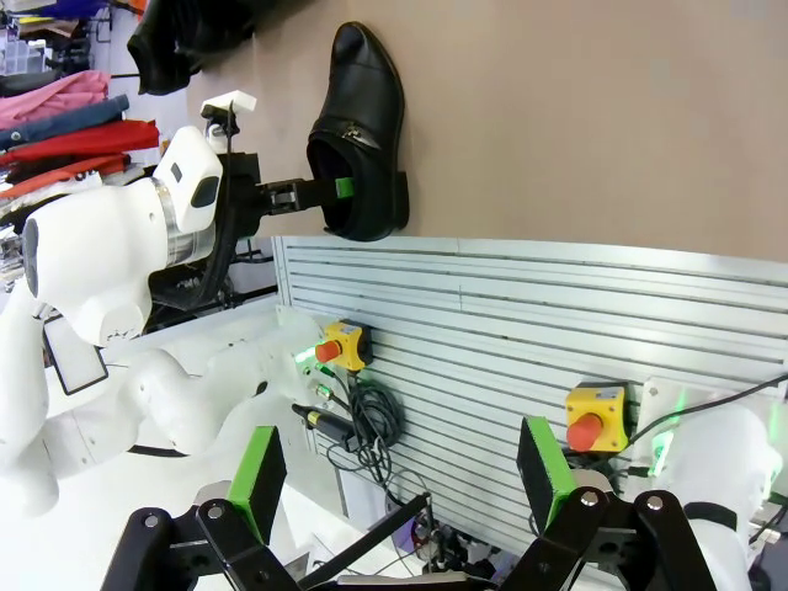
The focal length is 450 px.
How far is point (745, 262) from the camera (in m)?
0.388
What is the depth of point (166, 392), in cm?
69.6
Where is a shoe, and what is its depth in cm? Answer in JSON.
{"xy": [353, 138], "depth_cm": 45.9}
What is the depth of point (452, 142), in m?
0.464
